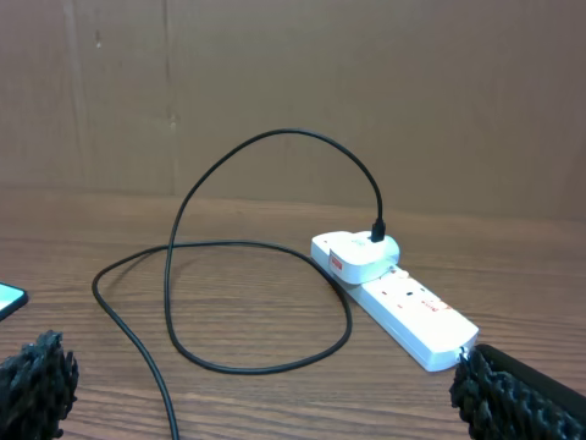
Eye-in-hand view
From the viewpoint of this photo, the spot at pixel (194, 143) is 24 inches away.
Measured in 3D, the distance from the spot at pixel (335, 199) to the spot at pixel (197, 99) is 10 inches.
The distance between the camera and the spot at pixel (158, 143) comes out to 24 inches.
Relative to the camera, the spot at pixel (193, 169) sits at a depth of 24 inches.
